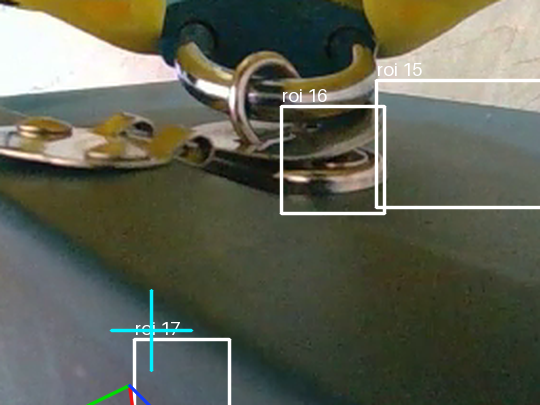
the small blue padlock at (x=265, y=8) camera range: 9 centimetres
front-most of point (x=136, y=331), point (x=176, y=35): point (x=136, y=331)
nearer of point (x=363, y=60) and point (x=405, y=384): point (x=405, y=384)
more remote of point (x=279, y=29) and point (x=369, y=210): point (x=279, y=29)
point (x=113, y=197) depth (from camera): 6 centimetres
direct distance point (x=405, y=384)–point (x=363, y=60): 5 centimetres
